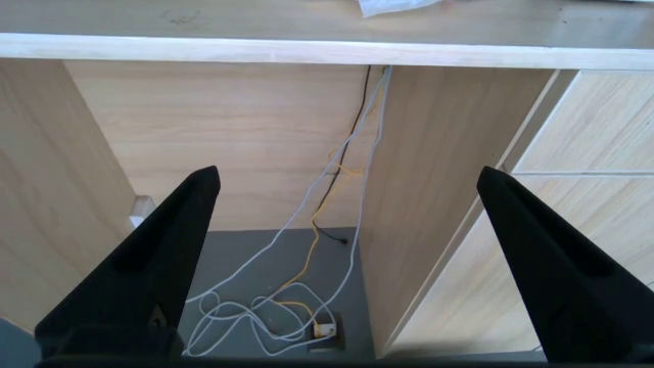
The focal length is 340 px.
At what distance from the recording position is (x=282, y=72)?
2.684ft

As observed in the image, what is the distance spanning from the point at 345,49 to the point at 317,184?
859mm

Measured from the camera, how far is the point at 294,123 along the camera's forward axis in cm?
92.3

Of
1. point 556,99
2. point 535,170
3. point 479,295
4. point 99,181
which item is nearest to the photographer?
point 556,99

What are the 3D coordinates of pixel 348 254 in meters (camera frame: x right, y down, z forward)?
(0.074, 0.224, 1.220)

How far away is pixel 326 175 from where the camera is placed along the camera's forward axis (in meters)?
1.071

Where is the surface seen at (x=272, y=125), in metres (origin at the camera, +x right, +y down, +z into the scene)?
(-0.150, -0.176, 0.922)

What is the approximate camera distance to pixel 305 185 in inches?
43.53

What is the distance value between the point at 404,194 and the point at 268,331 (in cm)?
63.0

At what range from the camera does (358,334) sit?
3.481ft

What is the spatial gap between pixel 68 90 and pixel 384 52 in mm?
840

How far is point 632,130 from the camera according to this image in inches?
13.18

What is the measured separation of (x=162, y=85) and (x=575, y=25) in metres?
0.810

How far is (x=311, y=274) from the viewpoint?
1.166m

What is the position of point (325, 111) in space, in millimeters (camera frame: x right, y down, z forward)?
(-7, -207, 902)

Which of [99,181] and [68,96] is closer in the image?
[68,96]

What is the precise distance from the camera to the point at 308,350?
1.029 metres

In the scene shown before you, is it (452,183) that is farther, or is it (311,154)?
(311,154)

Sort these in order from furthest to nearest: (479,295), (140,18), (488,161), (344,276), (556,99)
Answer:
(344,276)
(479,295)
(488,161)
(556,99)
(140,18)

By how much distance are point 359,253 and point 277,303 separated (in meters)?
0.328

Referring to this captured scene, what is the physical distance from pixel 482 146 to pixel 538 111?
4.00 inches

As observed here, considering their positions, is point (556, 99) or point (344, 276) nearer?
point (556, 99)

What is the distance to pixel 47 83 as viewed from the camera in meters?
0.719
